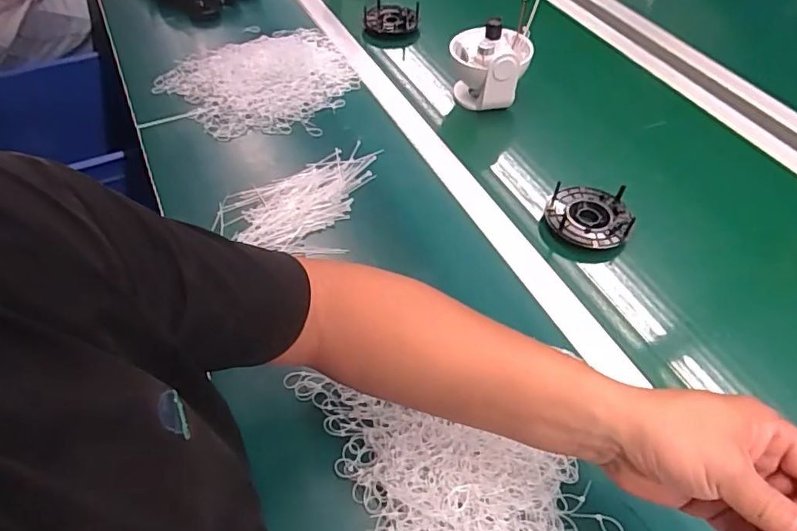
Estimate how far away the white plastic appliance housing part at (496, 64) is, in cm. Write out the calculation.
Edges: (491, 18), (491, 110)
Physical size ~ 13.8 cm
Apparent size = 110 - 18 = 92 px
Focal length ~ 530 px
Depth = focal length * physical size / apparent size = 530 * 13.8 / 92 = 79.5 cm
